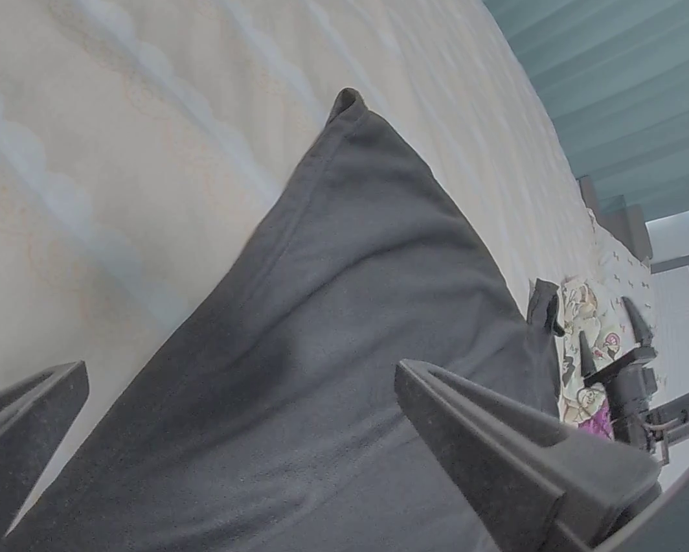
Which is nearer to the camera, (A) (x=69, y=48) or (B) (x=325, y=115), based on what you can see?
(A) (x=69, y=48)

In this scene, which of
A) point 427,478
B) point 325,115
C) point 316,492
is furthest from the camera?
point 427,478

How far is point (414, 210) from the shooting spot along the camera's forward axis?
25.0 cm

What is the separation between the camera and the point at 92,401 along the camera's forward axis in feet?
0.331

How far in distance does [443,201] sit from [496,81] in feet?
1.610

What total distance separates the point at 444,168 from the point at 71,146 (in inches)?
11.99

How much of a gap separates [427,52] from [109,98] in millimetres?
377

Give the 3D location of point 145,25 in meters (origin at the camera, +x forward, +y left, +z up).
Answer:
(0.115, 0.092, 0.123)

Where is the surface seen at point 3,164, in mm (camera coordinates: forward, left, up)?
(76, 122, 36)

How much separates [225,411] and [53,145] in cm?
13.2

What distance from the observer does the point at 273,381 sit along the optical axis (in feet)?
0.511

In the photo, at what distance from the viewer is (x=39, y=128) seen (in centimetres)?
8.5

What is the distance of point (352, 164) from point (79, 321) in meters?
0.174

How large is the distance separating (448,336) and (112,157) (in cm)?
26.2

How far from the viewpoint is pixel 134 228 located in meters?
0.115

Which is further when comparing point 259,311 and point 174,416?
point 259,311

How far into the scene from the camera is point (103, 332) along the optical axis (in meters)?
0.105

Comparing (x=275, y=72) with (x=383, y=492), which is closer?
(x=275, y=72)

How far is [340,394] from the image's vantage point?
0.613ft

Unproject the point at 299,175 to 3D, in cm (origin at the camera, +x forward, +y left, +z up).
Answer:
(17.7, 2.3, 5.4)

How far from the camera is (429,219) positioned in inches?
10.31

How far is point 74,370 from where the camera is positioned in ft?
0.246

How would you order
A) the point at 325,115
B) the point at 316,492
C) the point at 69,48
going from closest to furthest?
the point at 69,48 → the point at 316,492 → the point at 325,115
